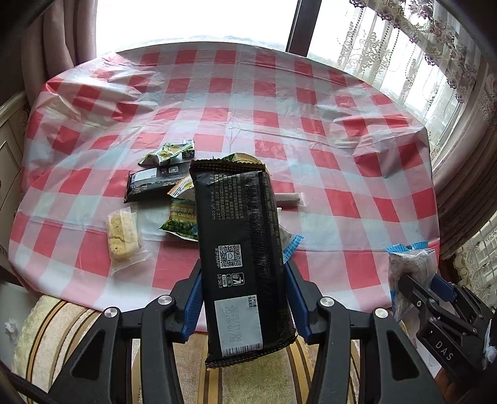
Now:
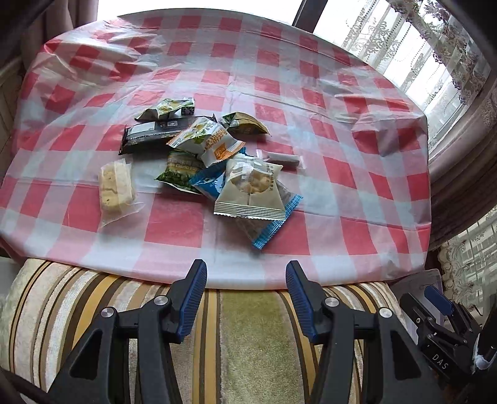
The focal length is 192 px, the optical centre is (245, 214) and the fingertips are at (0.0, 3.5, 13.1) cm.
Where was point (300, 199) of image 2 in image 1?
[301, 239]
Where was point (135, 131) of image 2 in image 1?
[138, 179]
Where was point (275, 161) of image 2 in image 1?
[275, 202]
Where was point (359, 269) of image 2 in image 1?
[363, 302]
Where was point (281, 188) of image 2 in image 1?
[281, 230]
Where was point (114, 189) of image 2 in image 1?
[121, 237]
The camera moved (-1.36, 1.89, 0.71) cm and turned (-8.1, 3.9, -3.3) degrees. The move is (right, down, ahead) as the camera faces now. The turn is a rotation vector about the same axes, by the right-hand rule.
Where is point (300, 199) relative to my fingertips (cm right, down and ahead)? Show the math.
Match in image 1: (301, 239)
Lens distortion: too large to triangulate
Estimated depth ≈ 20.9 cm
Right of the camera ≈ 6.2 cm
Down from the camera ≈ -1.8 cm
Offset = (right, down, depth) − fingertips = (6.2, -1.8, 20.9) − (0.0, 3.5, 13.1) = (6.2, -5.3, 7.8) cm
If I closed now, would that point be between the fingertips? no
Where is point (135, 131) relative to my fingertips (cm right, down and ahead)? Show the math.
Match in image 1: (138, 179)
Lens distortion: too large to triangulate
Estimated depth ≈ 19.7 cm
Right of the camera ≈ -13.8 cm
Down from the camera ≈ -10.5 cm
Offset = (right, down, depth) − fingertips = (-13.8, -10.5, 19.7) − (0.0, 3.5, 13.1) = (-13.8, -14.0, 6.6) cm
If I closed now, would that point be between the fingertips? no
